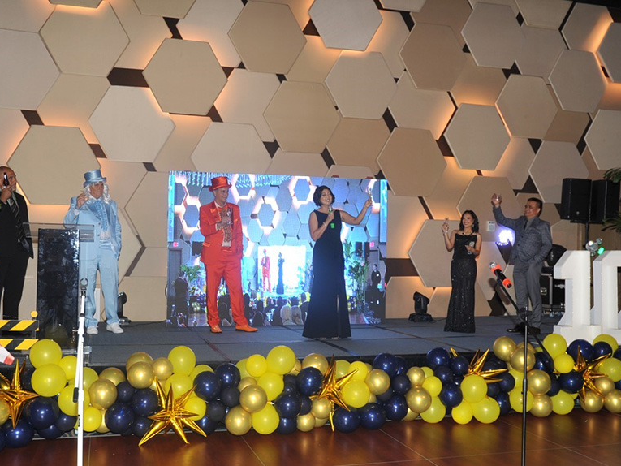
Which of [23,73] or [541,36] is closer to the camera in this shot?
[23,73]

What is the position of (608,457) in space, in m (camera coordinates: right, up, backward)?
(1.45, -1.09, -3.13)

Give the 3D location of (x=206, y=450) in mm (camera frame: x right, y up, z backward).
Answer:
(-507, -1063, -3104)

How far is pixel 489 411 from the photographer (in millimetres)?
3663

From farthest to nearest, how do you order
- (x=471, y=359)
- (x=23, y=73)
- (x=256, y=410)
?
(x=23, y=73)
(x=471, y=359)
(x=256, y=410)

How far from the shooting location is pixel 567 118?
7.88 meters

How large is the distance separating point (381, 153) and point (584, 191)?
7.17ft

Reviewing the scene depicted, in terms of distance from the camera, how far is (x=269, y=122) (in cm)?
672

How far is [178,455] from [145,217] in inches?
147

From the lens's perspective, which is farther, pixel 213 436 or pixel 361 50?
pixel 361 50

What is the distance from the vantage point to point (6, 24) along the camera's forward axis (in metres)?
5.98

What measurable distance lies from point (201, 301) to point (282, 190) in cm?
136

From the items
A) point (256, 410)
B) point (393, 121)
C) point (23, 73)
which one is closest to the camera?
point (256, 410)

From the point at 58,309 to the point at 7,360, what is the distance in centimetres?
38

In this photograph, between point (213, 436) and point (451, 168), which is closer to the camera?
point (213, 436)

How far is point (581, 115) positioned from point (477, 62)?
1.54 meters

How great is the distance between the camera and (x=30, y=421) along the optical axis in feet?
10.1

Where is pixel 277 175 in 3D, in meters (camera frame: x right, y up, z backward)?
(-0.33, 0.57, -6.32)

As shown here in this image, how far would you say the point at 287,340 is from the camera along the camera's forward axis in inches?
204

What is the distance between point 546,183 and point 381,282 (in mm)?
2734

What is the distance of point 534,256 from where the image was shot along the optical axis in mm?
6160

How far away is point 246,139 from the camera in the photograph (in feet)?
21.8

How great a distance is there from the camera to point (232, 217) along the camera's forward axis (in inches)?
227
